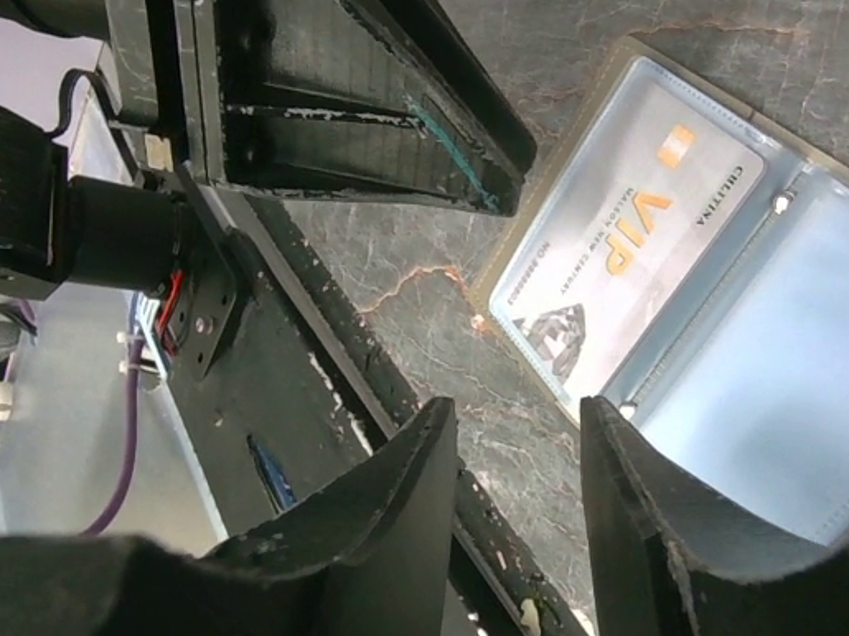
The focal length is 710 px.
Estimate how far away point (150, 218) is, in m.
0.412
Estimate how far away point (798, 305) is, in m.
0.169
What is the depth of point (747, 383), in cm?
17.5
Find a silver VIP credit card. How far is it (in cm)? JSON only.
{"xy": [660, 173], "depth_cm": 19.9}
